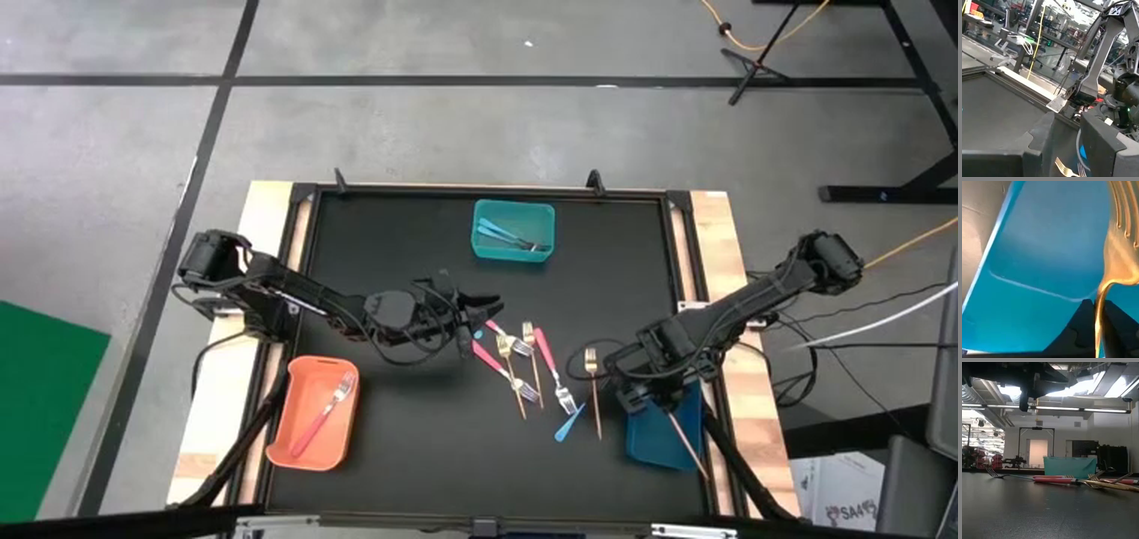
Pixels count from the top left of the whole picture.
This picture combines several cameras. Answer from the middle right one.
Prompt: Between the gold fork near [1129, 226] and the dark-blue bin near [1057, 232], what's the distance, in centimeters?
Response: Around 7.7 centimeters

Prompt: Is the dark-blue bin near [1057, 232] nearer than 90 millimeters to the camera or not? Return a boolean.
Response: False

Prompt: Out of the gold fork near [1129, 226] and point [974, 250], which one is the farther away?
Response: Point [974, 250]

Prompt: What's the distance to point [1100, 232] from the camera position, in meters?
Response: Around 0.157 meters

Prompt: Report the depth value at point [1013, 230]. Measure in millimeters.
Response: Around 160 millimeters

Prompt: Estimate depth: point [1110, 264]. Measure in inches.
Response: Around 4.1 inches

